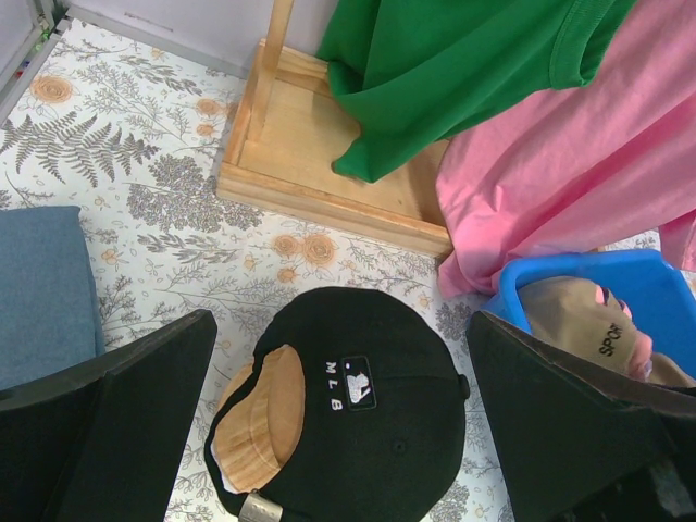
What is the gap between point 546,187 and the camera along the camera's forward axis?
1.586 feet

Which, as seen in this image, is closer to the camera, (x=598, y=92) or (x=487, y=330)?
(x=487, y=330)

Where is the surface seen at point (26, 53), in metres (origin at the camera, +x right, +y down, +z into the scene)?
(-0.385, -0.253, 0.497)

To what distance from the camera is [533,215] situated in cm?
52.5

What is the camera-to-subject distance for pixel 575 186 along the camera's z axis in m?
0.48

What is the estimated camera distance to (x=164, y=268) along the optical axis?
0.45 meters

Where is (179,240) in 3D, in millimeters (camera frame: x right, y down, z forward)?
(-190, -29, 469)

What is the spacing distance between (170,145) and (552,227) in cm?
47.0

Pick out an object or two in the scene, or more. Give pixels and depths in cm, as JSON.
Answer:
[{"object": "black cap", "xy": [364, 436], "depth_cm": 22.0}, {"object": "blue-grey cloth", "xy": [38, 295], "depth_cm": 37.5}, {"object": "round wooden stand", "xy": [262, 418], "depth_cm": 23.3}, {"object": "pink T-shirt", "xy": [566, 163], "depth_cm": 45.1}, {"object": "patterned table", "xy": [143, 152], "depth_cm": 49.6}]

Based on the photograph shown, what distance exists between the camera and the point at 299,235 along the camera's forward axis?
0.53m

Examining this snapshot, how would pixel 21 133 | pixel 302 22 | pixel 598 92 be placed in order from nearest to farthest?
pixel 598 92
pixel 21 133
pixel 302 22

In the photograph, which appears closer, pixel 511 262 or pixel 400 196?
pixel 511 262

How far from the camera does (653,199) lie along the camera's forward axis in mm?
390

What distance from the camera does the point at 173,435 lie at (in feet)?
0.38

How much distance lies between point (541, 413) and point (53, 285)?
0.43m

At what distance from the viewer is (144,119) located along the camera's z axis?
0.52m

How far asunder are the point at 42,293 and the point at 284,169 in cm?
30.0

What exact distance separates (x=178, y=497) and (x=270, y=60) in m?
0.43
